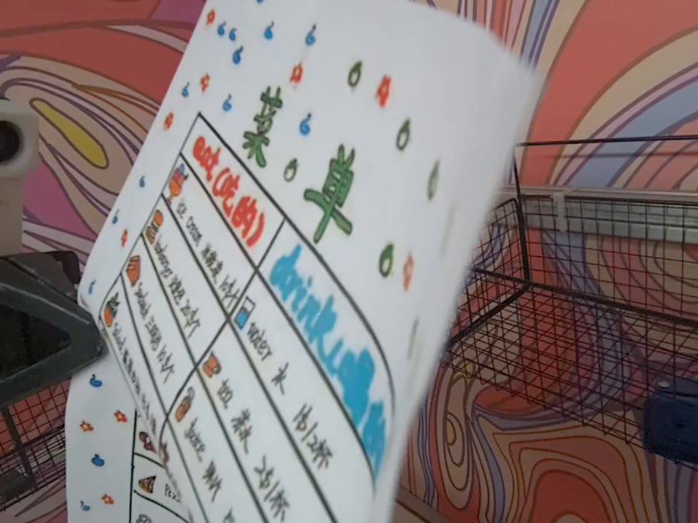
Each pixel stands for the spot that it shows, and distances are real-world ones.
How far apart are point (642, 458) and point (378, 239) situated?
20.67 inches

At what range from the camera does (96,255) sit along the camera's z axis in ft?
0.764

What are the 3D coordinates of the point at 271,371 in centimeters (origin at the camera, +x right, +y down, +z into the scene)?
(-2.0, 2.7, 13.9)

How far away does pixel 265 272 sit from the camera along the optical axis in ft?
0.508

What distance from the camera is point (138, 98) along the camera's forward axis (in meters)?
0.701

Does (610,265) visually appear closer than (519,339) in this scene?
Yes

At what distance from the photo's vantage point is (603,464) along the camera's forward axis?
555mm

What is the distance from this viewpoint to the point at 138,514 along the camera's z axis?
10.21 inches

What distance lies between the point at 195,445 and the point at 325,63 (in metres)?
0.111

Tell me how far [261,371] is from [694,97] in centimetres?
41.1

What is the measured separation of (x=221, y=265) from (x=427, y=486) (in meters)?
0.727

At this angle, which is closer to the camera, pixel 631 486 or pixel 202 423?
pixel 202 423

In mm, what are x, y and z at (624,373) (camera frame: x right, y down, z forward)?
(273, 103, 507)

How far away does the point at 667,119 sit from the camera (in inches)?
16.25

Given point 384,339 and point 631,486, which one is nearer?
point 384,339

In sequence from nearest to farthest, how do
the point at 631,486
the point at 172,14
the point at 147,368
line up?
the point at 147,368, the point at 631,486, the point at 172,14

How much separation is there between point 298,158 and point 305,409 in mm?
70

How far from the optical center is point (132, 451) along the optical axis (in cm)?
25.2

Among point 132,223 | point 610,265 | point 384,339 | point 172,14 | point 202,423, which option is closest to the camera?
point 384,339

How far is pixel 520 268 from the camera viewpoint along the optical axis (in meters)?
0.569

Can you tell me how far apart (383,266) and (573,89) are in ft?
1.376

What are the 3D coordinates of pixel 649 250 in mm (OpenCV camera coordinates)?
(264, -9, 451)

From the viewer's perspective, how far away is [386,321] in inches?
4.56
